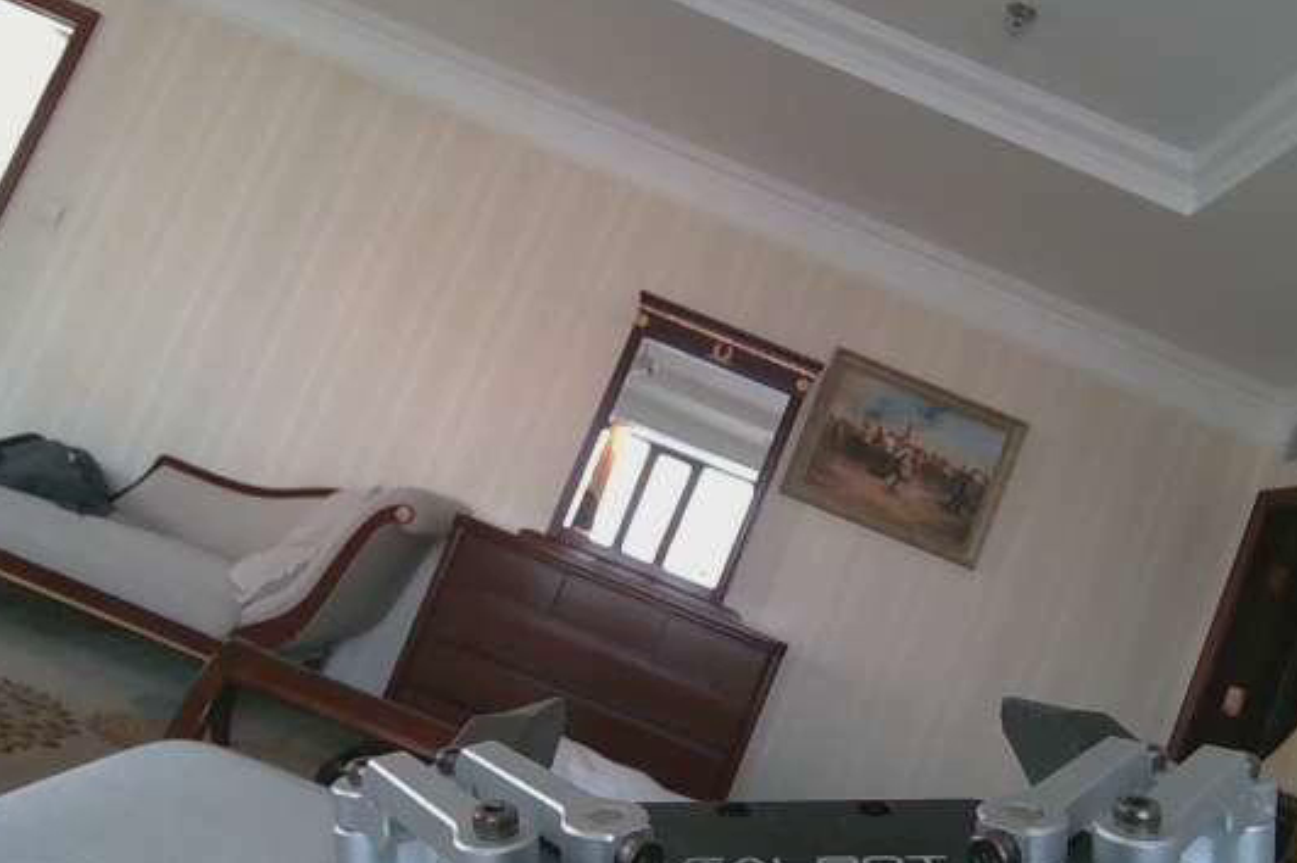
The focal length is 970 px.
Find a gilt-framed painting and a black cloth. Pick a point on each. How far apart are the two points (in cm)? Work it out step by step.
Gilt-framed painting: pixel (905, 459), depth ≈ 372.8 cm
Black cloth: pixel (28, 461), depth ≈ 320.5 cm
Difference across the image ≈ 303.5 cm
Depth difference = 372.8 - 320.5 = 52.3 cm
Distance = sqrt(difference across the image^2 + depth difference^2) = sqrt(303.5^2 + 52.3^2) = 308.0 cm
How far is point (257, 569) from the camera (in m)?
3.050
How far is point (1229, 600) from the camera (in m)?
3.660
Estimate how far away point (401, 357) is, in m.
3.650
